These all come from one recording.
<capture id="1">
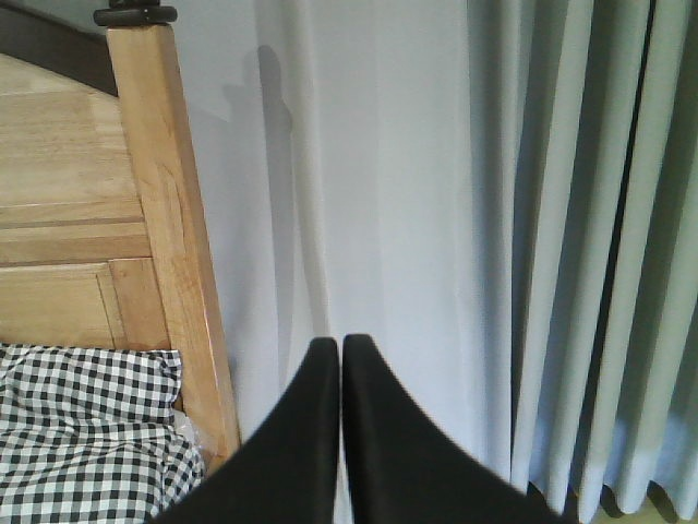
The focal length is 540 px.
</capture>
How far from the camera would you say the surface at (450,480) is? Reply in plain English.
It's roughly 67 mm from the lens.
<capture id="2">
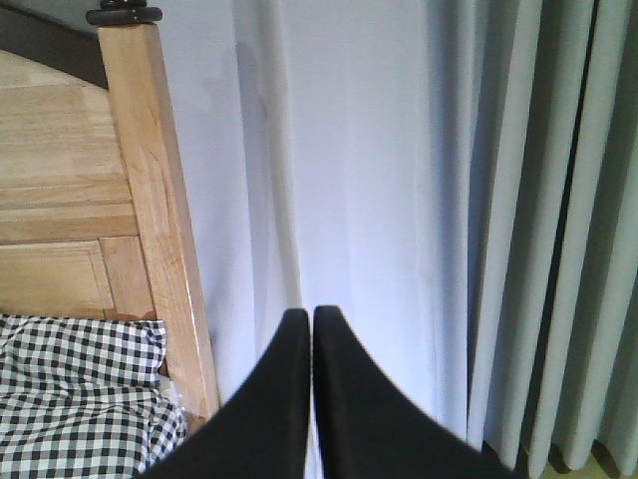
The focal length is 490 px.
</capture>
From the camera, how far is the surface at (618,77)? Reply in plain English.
Maybe 864 mm.
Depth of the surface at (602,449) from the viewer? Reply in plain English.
About 1183 mm.
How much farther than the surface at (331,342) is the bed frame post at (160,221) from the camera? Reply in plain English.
Roughly 622 mm farther from the camera.
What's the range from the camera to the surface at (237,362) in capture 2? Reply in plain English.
896 mm, roughly.
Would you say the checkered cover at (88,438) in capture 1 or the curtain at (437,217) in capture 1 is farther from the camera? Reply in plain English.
the curtain
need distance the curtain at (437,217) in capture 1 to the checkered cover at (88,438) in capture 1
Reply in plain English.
Approximately 558 mm.
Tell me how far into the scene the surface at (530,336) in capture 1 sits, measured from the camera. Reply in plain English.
Roughly 958 mm from the viewpoint.
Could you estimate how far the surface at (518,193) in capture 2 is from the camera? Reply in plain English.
That's 940 mm.
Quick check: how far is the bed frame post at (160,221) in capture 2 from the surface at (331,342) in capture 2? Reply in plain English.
About 660 mm.
